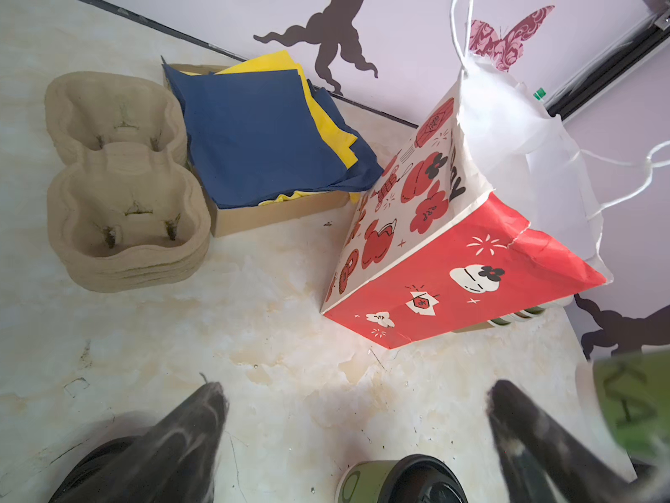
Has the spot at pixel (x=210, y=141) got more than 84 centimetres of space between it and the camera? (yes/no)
No
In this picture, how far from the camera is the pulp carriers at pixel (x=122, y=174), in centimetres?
26.3 centimetres
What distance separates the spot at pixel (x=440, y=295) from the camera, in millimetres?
258 millimetres
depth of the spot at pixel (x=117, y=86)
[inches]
12.0 inches
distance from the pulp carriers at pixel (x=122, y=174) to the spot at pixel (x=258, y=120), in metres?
0.190 metres
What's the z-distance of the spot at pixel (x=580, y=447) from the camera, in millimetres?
64 millimetres
